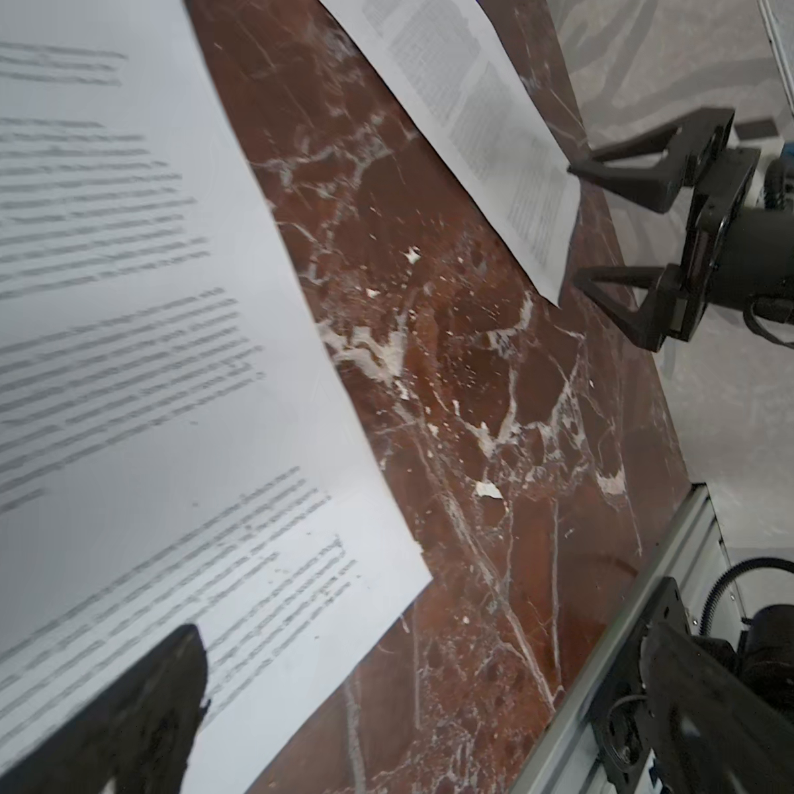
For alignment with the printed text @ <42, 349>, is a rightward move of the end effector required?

no

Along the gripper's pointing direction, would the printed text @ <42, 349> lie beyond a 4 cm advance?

yes

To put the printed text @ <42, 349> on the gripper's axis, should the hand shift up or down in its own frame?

up

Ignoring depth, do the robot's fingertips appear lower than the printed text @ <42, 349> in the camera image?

yes

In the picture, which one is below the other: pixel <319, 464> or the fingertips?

the fingertips

